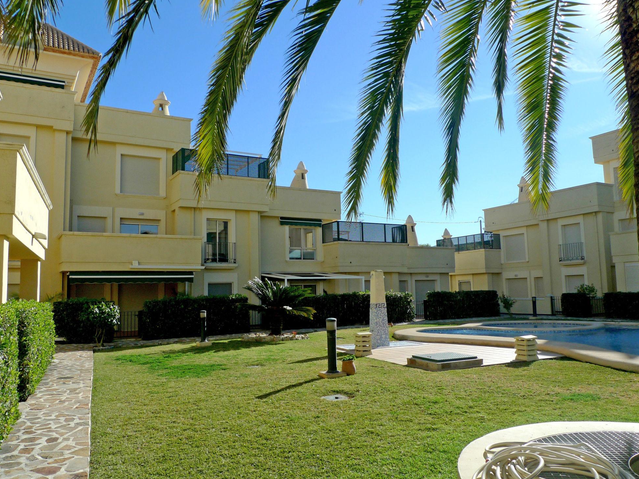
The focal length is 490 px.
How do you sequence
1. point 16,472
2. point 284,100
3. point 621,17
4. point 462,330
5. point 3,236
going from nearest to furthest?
point 621,17, point 16,472, point 284,100, point 3,236, point 462,330

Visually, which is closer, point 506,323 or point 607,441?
point 607,441

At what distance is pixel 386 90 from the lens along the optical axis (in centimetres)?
691

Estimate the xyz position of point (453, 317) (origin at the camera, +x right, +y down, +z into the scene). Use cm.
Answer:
(751, 438, 2726)

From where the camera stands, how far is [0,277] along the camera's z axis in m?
9.97

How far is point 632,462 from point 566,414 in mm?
2880

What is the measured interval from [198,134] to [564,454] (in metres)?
5.28

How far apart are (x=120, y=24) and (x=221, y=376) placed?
7.35m

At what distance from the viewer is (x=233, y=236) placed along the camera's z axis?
25965mm

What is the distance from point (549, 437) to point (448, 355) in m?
6.76

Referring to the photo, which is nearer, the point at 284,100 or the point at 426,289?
the point at 284,100

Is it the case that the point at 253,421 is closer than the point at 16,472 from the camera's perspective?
No

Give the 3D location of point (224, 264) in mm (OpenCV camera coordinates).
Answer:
(-4927, 1277, 25205)

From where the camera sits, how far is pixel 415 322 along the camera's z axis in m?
25.4

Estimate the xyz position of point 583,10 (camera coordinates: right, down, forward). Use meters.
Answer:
(3.53, -3.06, 6.49)

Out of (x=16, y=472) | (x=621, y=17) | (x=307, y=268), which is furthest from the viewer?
(x=307, y=268)

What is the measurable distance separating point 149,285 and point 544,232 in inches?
972

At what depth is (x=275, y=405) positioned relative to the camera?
746cm

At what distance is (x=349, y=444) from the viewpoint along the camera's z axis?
18.2 ft

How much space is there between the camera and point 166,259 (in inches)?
890

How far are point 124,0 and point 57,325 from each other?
14.8 metres

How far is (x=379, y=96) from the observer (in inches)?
275

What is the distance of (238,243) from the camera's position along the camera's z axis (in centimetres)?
2612
